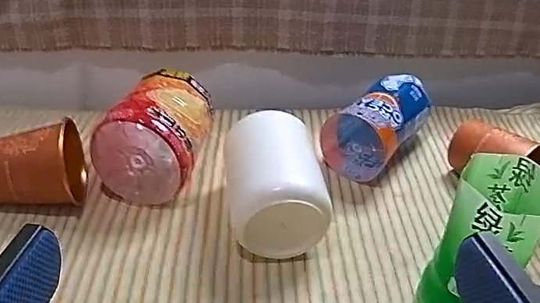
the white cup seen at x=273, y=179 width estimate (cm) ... 7
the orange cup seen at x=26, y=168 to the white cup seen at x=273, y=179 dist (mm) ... 183
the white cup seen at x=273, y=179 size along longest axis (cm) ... 11
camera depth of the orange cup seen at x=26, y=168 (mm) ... 328
